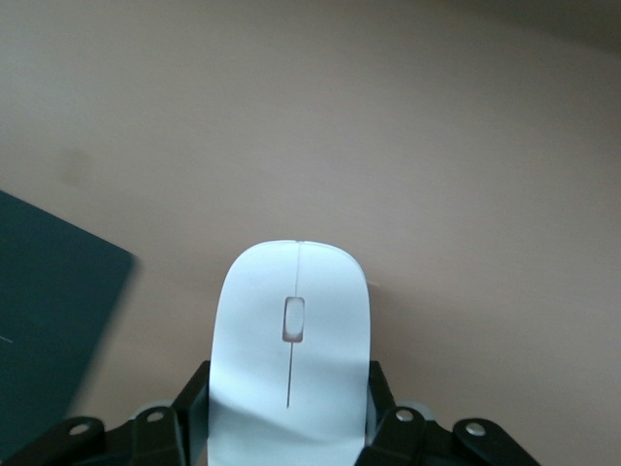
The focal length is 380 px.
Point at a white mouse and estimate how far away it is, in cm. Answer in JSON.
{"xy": [289, 371], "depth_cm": 13.4}
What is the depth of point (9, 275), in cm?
31.9
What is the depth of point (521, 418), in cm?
28.4
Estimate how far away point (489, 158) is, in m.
0.283
